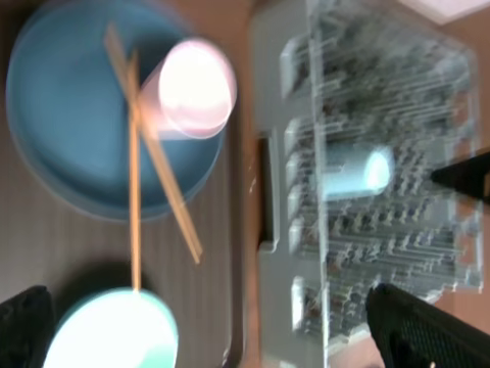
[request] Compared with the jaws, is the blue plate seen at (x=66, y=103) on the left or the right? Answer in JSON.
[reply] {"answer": "left"}
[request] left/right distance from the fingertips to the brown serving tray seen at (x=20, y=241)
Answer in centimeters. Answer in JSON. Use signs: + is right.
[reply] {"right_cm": -16.5}
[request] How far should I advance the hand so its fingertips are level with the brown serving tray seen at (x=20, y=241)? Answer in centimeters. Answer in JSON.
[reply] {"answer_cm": 16.7}
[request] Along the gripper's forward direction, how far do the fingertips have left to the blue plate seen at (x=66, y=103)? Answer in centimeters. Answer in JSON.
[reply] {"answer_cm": 24.2}
